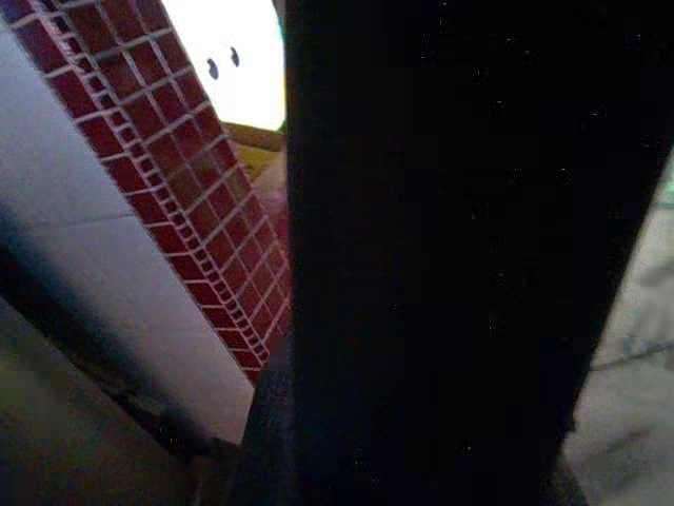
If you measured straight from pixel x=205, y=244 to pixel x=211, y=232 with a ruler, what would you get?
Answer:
roughly 1.9 cm
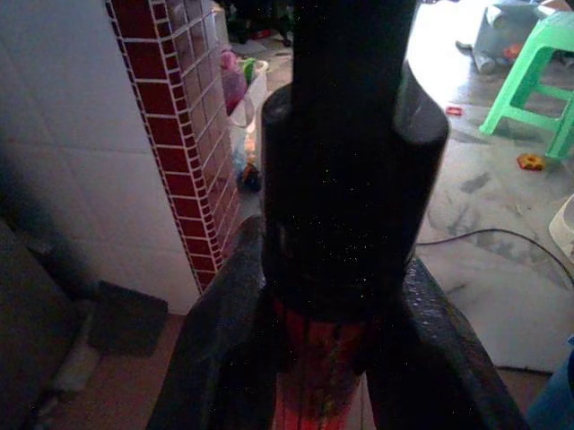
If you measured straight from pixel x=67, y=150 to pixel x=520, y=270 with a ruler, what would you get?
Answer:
roughly 107.9 cm
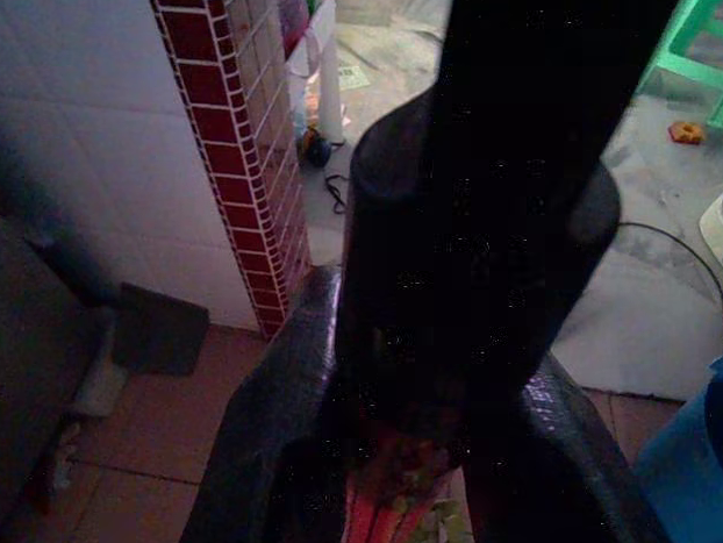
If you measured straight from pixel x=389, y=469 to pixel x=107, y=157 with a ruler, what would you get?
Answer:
roughly 65.8 cm
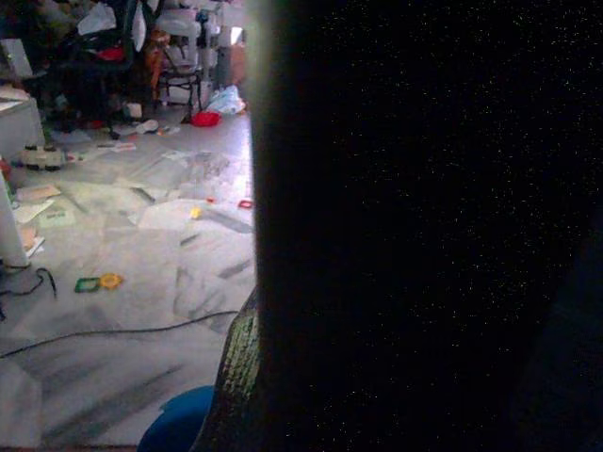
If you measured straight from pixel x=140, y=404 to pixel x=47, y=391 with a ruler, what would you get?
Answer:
roughly 23.4 cm
